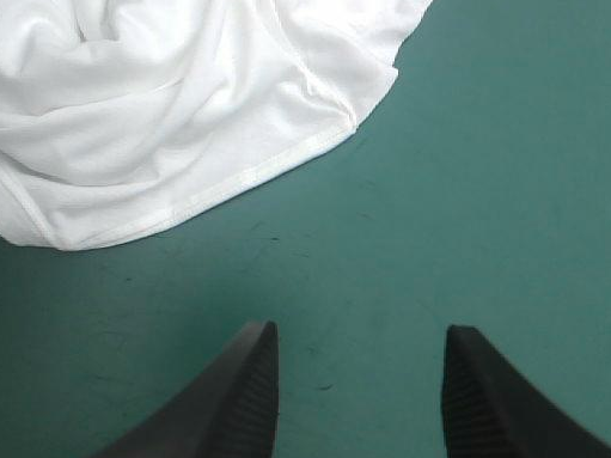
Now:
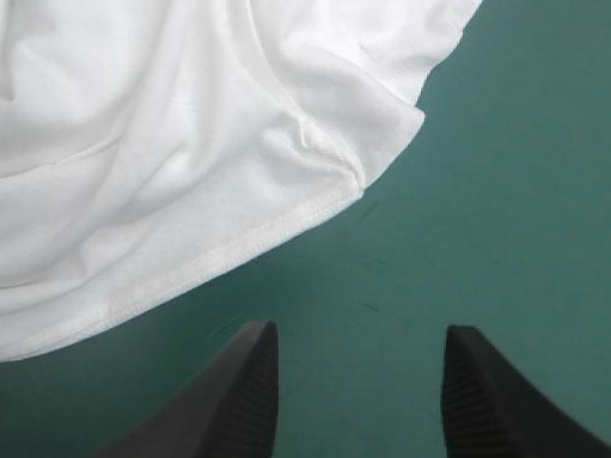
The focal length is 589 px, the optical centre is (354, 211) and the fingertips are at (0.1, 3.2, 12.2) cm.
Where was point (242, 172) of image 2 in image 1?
[265, 115]
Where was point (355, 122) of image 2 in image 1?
[346, 77]
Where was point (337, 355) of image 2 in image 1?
[343, 252]
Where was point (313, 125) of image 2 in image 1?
[316, 79]
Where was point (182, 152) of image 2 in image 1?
[224, 90]
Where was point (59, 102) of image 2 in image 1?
[145, 46]
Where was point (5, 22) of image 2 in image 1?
out of view
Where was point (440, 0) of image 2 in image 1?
out of view
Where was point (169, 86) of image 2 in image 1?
[215, 42]
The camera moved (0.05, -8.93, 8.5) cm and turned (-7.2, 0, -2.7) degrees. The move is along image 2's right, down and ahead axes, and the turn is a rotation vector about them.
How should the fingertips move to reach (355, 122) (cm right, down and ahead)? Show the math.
Match in image 1: (346, 77)
Lens distortion: small
Without the rotation = (346, 77) rotated by (7.2, 0, 2.7) degrees = (354, -4)
Shift in y = -4 - 122 = -126 px
Pixels from centre = -4 - 211 = -215 px
Depth = (focal length * move down - pixels from centre * move ahead) / shift = (589 * (-8.93) - (-215) * 8.5) / (-126) = (-5259.77 - (-1827.5)) / (-126) = -3432.27 / (-126) = 27.2 cm
Right of the camera = (x - centre x) * depth / focal length = (355 - 354) * 27.2 / 589 = 0.0 cm
Down from the camera = (y - centre y) * depth / focal length = (122 - 211) * 27.2 / 589 = -4.1 cm
From the fingertips = (right, down, depth) - fingertips = (0.0, -4.1, 27.2) - (0.1, 3.2, 12.2) = (-0.1, -7.3, 15.0) cm
Between the fingers? no
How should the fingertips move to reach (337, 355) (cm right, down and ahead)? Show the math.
Match in image 1: (343, 252)
Lens distortion: small
Without the rotation = (343, 252) rotated by (7.2, 0, 2.7) degrees = (343, 177)
Shift in y = 177 - 355 = -178 px
Pixels from centre = 177 - 211 = -34 px
Depth = (focal length * move down - pixels from centre * move ahead) / shift = (589 * (-8.93) - (-34) * 8.5) / (-178) = (-5259.77 - (-289)) / (-178) = -4970.77 / (-178) = 27.9 cm
Right of the camera = (x - centre x) * depth / focal length = (337 - 354) * 27.9 / 589 = -0.8 cm
Down from the camera = (y - centre y) * depth / focal length = (355 - 211) * 27.9 / 589 = 6.8 cm
From the fingertips = (right, down, depth) - fingertips = (-0.8, 6.8, 27.9) - (0.1, 3.2, 12.2) = (-0.9, 3.6, 15.7) cm
Between the fingers? no
